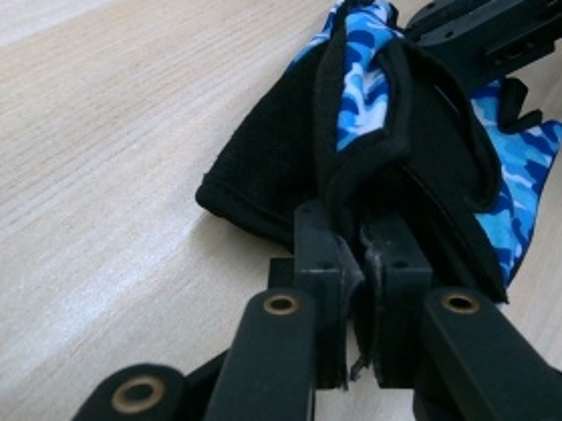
<question>what is distance of point (45, 176) to the camera
(in cm)</question>
<answer>11.7</answer>
<question>Which is nearer to us in this shot, point (89, 218) or point (309, 3)?</question>
<answer>point (89, 218)</answer>
<question>the depth at point (162, 293) in cm?</question>
<answer>10.9</answer>
<question>Give me the range from the camera to point (424, 33). (in cm)</question>
<answer>13.7</answer>
